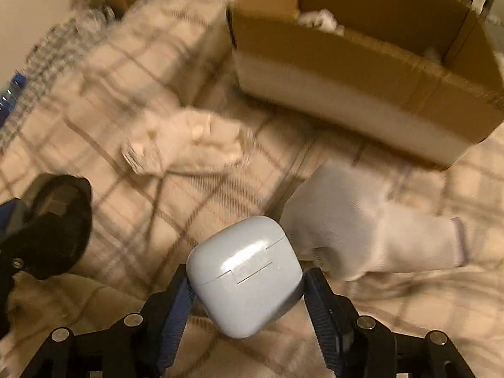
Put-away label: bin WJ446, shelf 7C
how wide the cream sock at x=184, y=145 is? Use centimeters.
4.9
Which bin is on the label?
Bin WJ446
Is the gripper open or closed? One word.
Open
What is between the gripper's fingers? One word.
Case
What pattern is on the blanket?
The blanket has a plaid pattern of dark lines on beige.
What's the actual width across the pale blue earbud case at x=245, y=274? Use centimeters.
4.4
